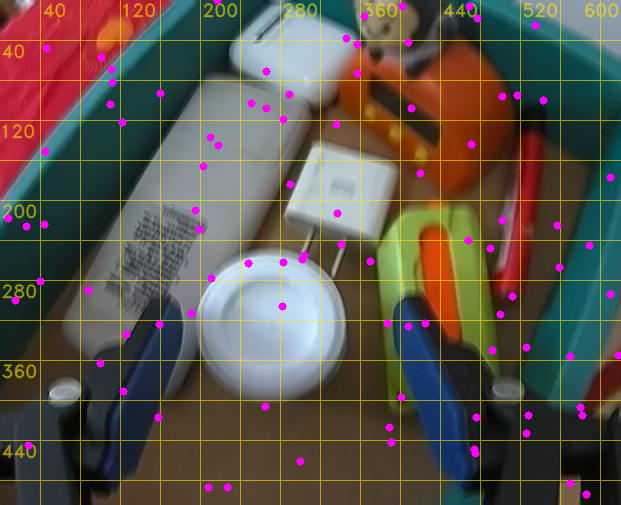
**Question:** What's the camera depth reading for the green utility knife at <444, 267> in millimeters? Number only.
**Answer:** 153

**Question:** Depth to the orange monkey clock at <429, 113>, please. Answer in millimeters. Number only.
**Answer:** 149

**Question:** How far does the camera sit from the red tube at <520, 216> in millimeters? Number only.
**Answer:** 155

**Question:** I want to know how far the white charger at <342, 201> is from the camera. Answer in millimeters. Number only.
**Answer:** 160

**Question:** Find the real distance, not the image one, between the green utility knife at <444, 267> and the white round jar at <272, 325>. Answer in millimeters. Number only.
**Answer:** 66

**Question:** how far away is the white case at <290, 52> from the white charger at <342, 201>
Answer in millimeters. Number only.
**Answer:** 73

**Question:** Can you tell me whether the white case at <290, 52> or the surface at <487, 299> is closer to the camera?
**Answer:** surface at <487, 299>

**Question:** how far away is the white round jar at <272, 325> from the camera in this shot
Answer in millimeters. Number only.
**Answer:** 123

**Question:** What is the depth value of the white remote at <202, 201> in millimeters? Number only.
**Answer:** 167

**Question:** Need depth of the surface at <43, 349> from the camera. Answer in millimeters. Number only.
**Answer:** 170

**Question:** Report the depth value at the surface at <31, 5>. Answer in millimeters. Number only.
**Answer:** 244

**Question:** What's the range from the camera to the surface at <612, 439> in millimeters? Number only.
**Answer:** 64

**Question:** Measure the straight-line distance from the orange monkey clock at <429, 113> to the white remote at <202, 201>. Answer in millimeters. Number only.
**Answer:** 90

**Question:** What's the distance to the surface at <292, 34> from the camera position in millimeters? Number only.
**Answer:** 183

